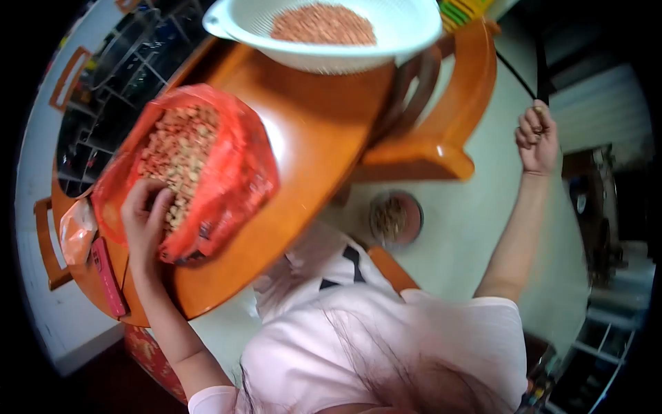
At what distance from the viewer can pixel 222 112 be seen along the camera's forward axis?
0.185 meters

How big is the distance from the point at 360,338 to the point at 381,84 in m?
0.335

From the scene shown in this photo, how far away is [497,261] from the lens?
28.0cm

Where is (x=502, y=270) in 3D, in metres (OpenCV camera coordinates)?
(0.274, 0.100, 0.260)

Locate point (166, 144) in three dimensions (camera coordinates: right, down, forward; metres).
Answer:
(-0.255, -0.097, 0.225)

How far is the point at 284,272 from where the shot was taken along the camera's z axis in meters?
0.543

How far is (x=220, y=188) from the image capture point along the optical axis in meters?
0.205

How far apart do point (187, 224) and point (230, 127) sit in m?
0.125

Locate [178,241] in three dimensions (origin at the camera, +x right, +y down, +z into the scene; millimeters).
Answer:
(-202, 39, 209)

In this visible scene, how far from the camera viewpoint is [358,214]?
49.10 inches

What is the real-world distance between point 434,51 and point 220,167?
1.598 ft

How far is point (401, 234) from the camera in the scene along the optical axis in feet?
2.930

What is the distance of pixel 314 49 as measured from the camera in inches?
7.19

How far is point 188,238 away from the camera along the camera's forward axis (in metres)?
0.212

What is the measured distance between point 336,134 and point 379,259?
0.444m

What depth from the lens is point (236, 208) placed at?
0.806ft
